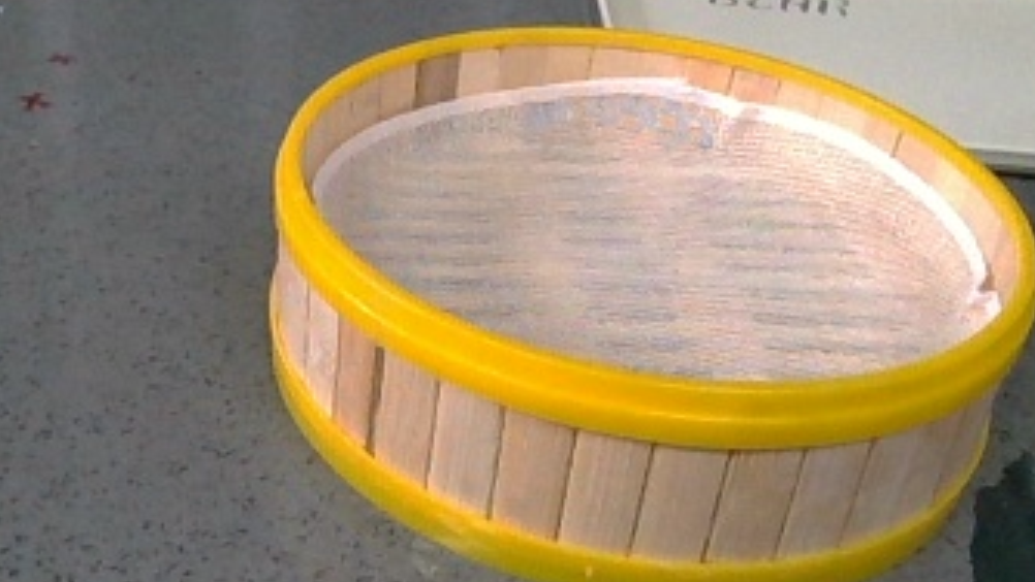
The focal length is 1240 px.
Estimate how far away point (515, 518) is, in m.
0.299
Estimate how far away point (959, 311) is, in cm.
35.2
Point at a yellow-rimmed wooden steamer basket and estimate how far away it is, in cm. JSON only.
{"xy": [574, 465], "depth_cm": 28.4}
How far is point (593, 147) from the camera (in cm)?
44.5
